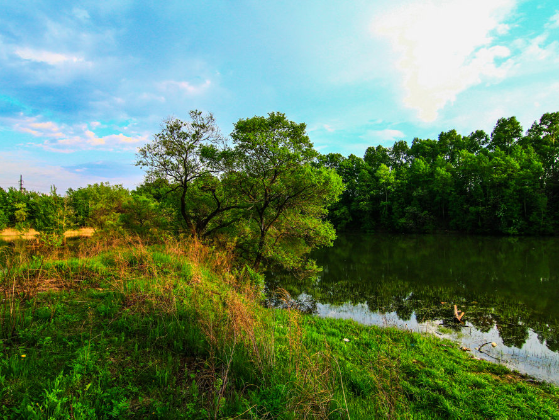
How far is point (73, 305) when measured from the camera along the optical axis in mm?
4586

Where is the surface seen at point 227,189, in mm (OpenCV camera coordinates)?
(-2893, -1151, 14440)

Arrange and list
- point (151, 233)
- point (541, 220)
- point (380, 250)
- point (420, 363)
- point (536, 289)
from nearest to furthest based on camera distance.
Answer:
point (420, 363), point (536, 289), point (151, 233), point (380, 250), point (541, 220)

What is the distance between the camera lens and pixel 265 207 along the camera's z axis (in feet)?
46.5

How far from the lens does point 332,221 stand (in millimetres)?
59804

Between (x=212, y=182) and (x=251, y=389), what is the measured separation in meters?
12.3

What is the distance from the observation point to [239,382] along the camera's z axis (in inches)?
129

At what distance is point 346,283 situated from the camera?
1509 cm

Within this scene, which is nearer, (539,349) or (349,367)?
(349,367)

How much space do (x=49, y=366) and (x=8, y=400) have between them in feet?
1.71

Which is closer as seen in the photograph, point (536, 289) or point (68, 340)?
point (68, 340)

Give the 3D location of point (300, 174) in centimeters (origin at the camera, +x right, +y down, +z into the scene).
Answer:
(104, -182, 1326)

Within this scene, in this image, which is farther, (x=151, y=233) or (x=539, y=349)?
(x=151, y=233)

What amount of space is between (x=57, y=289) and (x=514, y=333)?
40.6 ft

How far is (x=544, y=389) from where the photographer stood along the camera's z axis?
5.32m

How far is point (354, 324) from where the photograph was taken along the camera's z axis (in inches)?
333

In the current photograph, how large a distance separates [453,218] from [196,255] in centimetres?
5098

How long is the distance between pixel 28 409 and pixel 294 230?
1283 cm

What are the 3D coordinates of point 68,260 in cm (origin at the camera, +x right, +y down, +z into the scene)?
(-555, 132, 684)

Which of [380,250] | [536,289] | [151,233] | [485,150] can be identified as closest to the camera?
[536,289]

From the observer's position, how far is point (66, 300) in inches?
187

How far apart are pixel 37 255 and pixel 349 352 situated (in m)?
8.90

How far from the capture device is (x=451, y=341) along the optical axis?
25.3 feet
